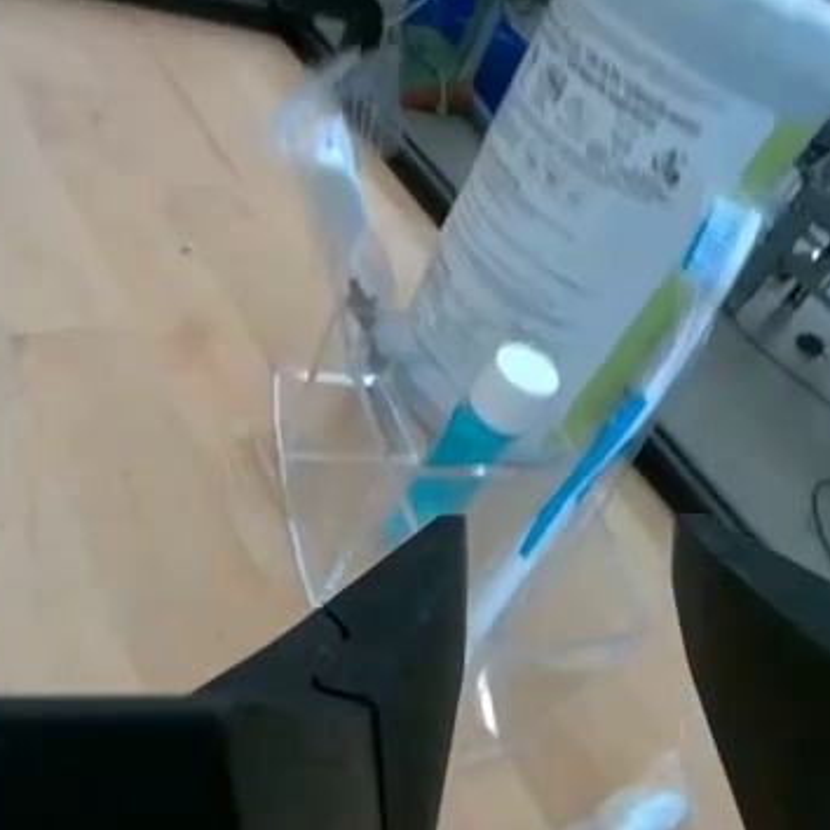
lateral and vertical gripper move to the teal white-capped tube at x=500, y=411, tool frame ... 10 mm to the left, then 26 mm down.
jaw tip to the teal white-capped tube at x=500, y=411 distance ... 126 mm.
